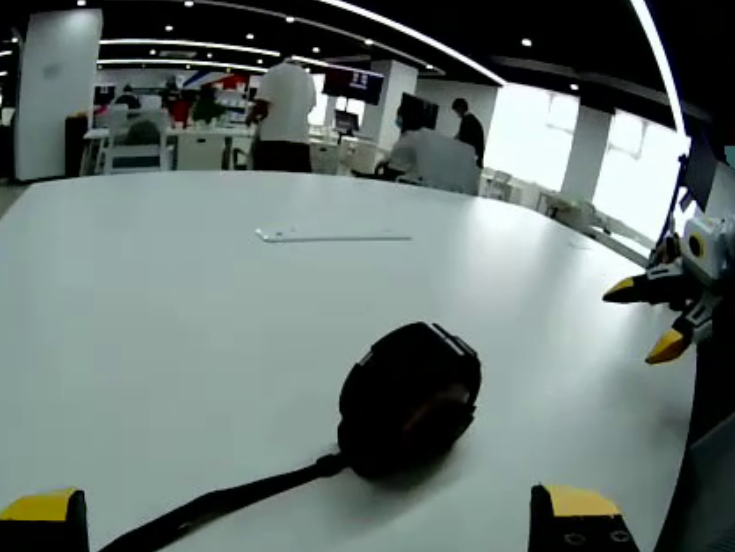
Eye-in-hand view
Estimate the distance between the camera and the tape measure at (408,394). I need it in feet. 0.6 feet.
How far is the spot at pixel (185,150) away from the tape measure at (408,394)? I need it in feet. 10.4 feet.
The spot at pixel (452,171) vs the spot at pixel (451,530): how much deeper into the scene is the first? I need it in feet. 5.9 feet.
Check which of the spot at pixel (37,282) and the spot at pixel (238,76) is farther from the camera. The spot at pixel (238,76).
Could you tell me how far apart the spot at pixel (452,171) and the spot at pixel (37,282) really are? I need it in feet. 6.4 feet.
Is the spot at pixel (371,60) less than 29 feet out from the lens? Yes.
